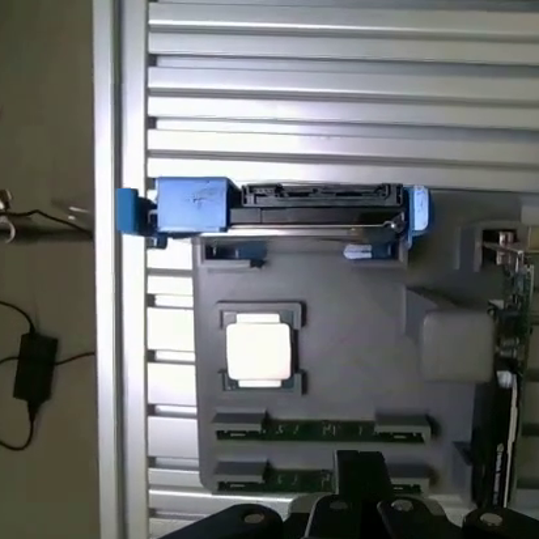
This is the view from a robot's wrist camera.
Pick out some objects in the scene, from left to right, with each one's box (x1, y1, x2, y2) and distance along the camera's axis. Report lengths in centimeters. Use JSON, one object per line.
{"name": "black plastic part", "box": [13, 332, 58, 408], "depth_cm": 125.6}
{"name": "green expansion card", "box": [213, 412, 432, 443], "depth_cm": 33.6}
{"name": "green expansion card", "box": [215, 462, 429, 495], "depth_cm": 34.2}
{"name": "black plastic part", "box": [229, 205, 403, 226], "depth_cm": 19.1}
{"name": "black plastic part", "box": [242, 183, 406, 208], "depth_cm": 19.0}
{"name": "black plastic part", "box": [457, 382, 512, 508], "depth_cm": 28.5}

